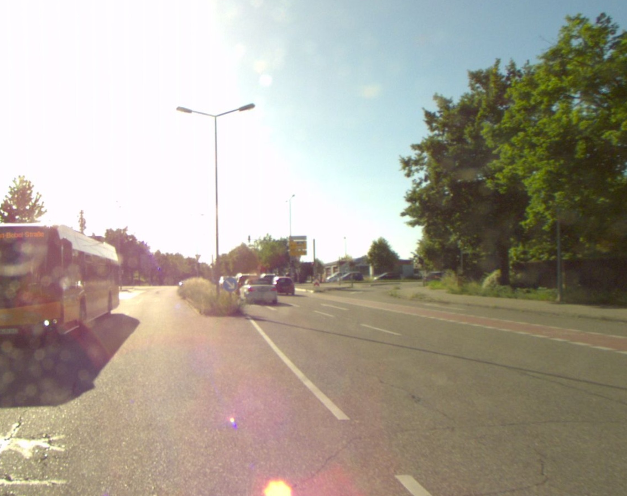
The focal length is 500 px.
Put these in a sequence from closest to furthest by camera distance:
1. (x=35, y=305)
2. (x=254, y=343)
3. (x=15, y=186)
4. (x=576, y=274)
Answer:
(x=35, y=305)
(x=254, y=343)
(x=576, y=274)
(x=15, y=186)

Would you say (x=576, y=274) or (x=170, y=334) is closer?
(x=170, y=334)

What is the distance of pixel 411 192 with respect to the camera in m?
34.0

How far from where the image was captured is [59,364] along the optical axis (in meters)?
8.95

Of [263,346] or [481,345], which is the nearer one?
[263,346]

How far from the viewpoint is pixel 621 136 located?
1981 cm

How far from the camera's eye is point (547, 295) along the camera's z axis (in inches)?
1132

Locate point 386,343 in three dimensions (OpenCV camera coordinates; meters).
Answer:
(1.47, 2.25, 12.62)

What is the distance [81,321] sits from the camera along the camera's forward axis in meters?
12.6

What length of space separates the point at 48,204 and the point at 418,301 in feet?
105

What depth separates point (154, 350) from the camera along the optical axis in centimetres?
1067

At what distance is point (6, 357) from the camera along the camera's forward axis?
9.59m

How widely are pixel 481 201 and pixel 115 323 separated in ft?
69.7

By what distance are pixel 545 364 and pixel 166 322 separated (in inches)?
438

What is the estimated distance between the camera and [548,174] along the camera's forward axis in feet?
71.3

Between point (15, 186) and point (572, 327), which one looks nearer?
point (572, 327)

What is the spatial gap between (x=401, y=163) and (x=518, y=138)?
1228 centimetres

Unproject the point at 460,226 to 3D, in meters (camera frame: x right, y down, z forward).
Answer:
(8.03, -1.19, 34.63)

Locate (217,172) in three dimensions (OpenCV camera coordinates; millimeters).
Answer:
(-4348, -3240, 21663)

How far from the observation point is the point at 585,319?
808 inches

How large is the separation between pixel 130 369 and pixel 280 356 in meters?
3.03

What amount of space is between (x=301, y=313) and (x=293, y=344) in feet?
29.7

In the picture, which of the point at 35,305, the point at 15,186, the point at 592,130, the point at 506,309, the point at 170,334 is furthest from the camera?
the point at 15,186
